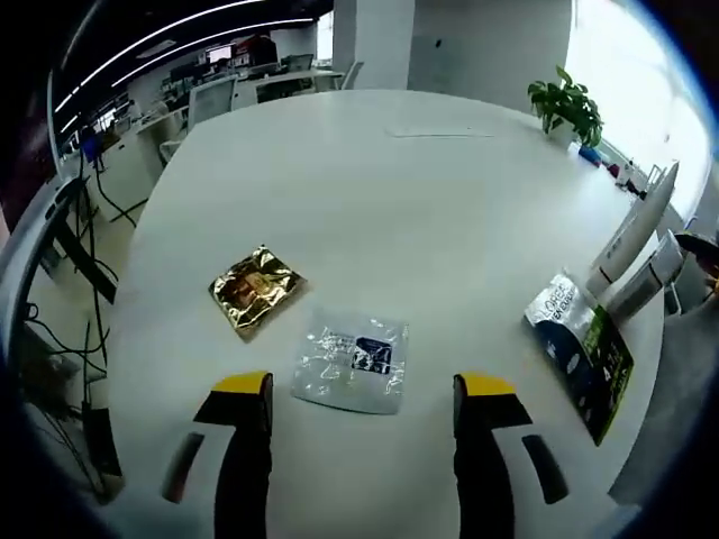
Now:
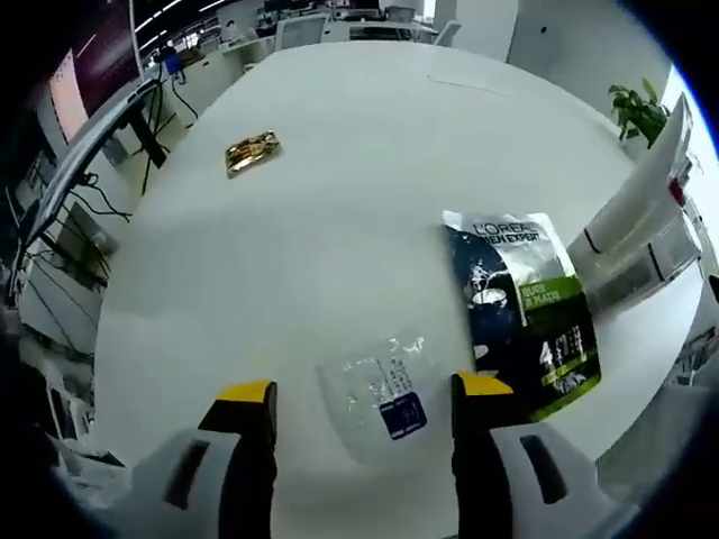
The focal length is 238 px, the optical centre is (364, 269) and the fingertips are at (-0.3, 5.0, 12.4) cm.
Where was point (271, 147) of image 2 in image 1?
[285, 280]
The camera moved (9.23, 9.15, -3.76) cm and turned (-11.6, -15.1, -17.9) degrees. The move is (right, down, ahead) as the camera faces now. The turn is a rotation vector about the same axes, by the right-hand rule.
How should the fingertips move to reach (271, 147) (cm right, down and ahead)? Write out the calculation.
Same point in image 1: (285, 280)
Lens distortion: too large to triangulate
Depth: about 21.7 cm
Right of the camera: about -10.0 cm
Down from the camera: about -13.0 cm
From the fingertips = (right, down, depth) - fingertips = (-10.0, -13.0, 21.7) - (-0.3, 5.0, 12.4) = (-9.7, -18.0, 9.3) cm
Is that point where the fingertips would close? no
